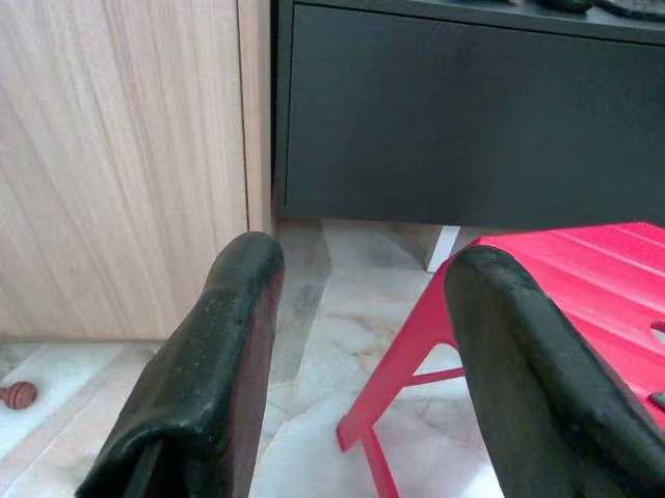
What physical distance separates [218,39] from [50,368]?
0.644 metres

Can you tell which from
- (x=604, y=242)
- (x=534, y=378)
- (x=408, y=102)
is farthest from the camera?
(x=408, y=102)

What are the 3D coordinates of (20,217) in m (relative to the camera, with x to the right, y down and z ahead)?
(-0.362, -0.038, 0.485)

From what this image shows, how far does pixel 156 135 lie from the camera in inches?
16.55

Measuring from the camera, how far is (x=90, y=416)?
0.665m

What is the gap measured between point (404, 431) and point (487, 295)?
0.692m

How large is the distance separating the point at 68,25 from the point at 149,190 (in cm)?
17.1

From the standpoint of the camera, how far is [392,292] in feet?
3.088

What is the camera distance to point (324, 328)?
849mm

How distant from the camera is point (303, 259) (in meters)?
0.979

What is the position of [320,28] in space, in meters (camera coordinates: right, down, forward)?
(-0.017, -0.270, 0.512)

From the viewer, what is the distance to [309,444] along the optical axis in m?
0.675

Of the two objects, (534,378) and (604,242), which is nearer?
(534,378)

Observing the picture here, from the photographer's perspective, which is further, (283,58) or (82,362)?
(82,362)

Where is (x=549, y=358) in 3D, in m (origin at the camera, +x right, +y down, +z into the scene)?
(0.032, 0.016, 0.062)

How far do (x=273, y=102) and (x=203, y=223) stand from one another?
0.205 metres

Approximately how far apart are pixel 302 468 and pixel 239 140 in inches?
19.67

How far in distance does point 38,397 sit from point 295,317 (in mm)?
445

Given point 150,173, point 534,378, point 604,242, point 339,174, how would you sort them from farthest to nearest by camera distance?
1. point 339,174
2. point 150,173
3. point 604,242
4. point 534,378

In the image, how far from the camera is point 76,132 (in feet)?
1.357

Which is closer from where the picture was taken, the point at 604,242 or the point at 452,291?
the point at 452,291

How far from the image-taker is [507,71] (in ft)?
1.851

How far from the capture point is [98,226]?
0.501m
